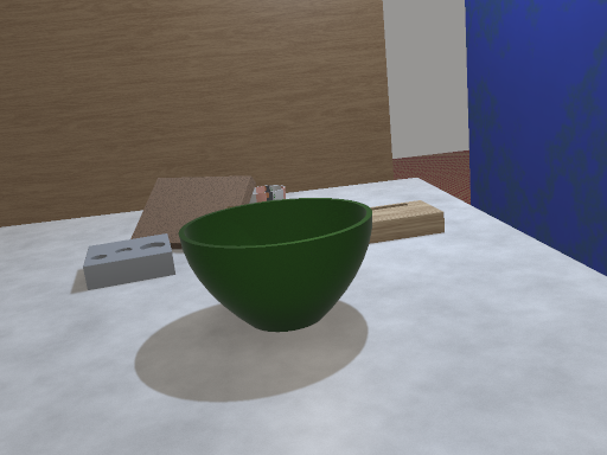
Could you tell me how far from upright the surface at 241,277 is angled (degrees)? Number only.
17

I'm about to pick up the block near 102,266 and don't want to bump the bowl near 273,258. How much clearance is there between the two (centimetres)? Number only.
13.1

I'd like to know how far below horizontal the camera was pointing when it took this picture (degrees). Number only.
14

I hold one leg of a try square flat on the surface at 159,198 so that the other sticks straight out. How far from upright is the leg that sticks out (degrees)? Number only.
42

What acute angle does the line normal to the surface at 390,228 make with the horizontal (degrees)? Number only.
0

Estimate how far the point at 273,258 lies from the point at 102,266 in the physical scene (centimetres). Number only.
30.9

